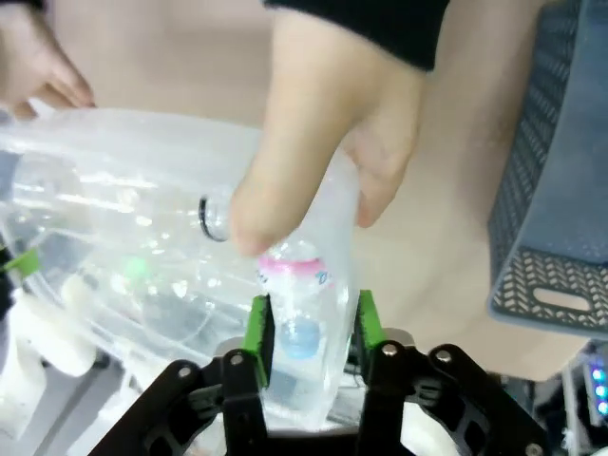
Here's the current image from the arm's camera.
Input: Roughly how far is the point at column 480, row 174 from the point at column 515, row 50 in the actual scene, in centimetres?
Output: 14.2 cm
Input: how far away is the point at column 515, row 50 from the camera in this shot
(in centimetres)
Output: 25.0 cm
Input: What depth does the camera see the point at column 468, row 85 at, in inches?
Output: 11.4 in
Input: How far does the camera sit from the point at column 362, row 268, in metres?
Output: 0.475 m
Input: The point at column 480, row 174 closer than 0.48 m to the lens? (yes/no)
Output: yes
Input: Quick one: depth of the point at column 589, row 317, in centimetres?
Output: 27.7 cm
